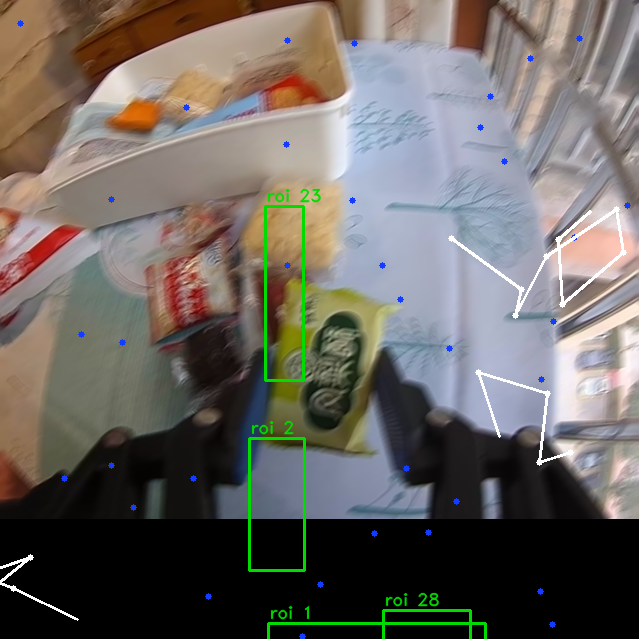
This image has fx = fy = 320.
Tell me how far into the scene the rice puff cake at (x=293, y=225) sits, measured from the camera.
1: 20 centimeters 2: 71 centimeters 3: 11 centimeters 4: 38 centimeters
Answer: 1
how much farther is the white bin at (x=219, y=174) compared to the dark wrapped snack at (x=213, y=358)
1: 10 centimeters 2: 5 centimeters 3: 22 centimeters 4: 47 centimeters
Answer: 2
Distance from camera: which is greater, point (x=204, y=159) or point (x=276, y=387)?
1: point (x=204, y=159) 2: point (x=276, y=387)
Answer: 1
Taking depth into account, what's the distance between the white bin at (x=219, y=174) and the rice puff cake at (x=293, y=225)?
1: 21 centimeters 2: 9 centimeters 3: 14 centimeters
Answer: 2
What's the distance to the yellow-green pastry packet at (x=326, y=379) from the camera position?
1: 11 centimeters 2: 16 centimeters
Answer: 1
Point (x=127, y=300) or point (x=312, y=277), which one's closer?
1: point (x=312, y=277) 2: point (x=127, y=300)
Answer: 1
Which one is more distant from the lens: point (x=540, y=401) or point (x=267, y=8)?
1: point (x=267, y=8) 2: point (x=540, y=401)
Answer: 1
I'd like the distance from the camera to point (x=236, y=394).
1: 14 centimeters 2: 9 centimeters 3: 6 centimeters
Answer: 2
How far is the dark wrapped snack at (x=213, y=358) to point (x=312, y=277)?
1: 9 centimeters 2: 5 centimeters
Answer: 1
